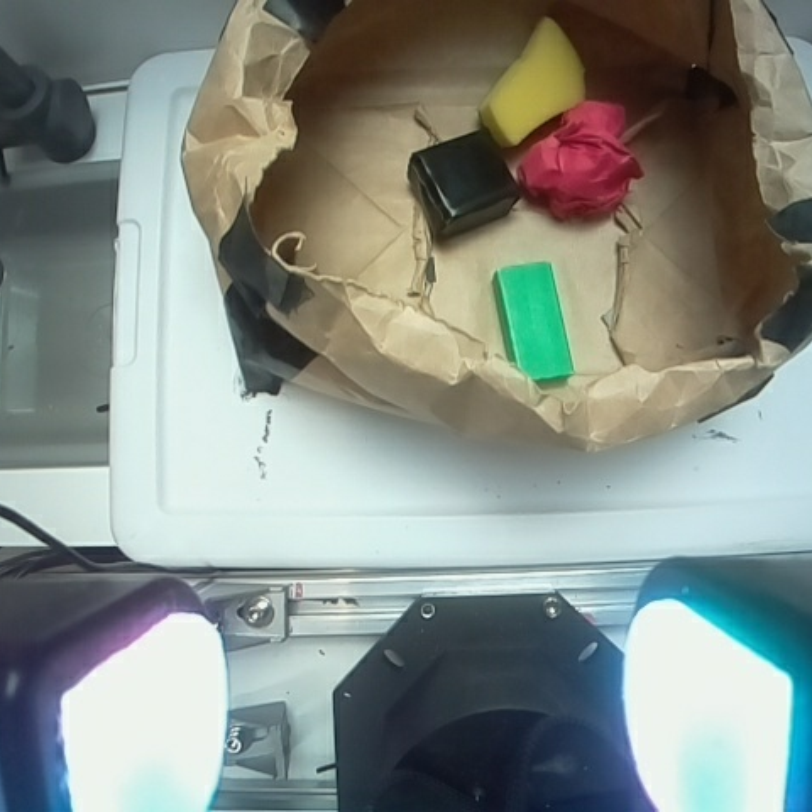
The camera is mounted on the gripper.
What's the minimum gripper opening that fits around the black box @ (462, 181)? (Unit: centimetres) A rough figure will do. Around 5 centimetres across.
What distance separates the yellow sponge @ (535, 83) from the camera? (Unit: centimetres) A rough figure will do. It's about 28 centimetres away.
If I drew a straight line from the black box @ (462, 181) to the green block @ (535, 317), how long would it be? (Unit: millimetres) 78 millimetres or so.
